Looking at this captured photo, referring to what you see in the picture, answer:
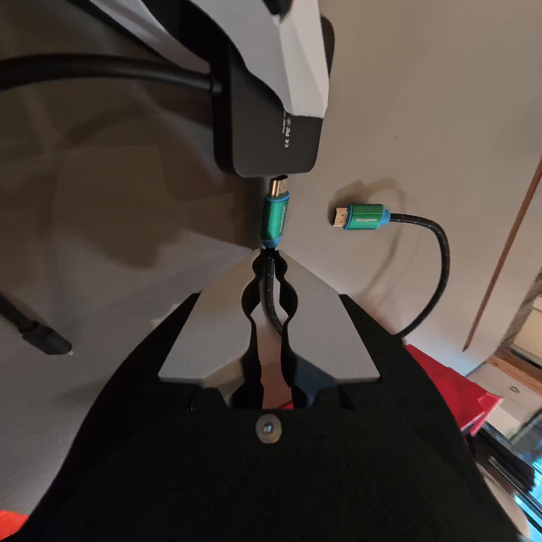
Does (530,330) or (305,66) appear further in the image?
(530,330)

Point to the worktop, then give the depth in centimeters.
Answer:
[425, 102], 16.0 centimeters

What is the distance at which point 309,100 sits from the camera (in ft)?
0.31

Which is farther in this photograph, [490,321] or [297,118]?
[490,321]

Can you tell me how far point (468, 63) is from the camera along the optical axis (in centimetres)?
16.0

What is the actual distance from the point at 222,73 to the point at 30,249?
11.4 centimetres

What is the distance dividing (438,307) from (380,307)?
130mm

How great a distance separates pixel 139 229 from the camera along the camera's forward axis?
4.75 inches

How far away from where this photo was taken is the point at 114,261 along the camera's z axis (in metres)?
0.12

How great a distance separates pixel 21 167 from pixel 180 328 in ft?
0.31

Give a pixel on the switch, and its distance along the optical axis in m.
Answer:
[264, 137], 0.097 m

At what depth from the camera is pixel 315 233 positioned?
171mm

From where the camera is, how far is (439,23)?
139 mm

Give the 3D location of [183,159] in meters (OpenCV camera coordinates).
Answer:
(-0.044, -0.056, 0.115)

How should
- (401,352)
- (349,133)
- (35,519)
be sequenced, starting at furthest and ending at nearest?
(349,133) > (401,352) > (35,519)

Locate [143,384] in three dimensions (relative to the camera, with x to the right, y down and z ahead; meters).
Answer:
(-0.035, 0.031, 0.063)

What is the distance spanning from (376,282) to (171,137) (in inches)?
8.36

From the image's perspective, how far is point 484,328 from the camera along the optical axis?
18.02 inches

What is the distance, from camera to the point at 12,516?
20.2cm
